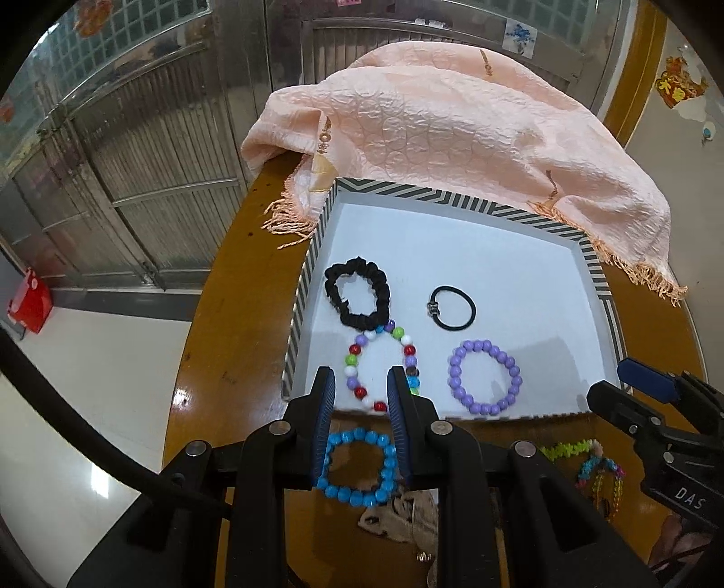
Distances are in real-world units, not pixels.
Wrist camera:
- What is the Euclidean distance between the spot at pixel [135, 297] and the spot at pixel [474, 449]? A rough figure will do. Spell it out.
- One hundred sixty-eight centimetres
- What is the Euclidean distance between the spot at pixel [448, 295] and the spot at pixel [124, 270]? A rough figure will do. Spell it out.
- One hundred fifty-six centimetres
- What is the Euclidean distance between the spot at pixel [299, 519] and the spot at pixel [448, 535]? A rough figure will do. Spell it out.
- Seventeen centimetres
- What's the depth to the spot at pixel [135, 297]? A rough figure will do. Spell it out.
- One hundred fifteen centimetres
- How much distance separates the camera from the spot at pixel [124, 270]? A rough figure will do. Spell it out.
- One hundred five centimetres
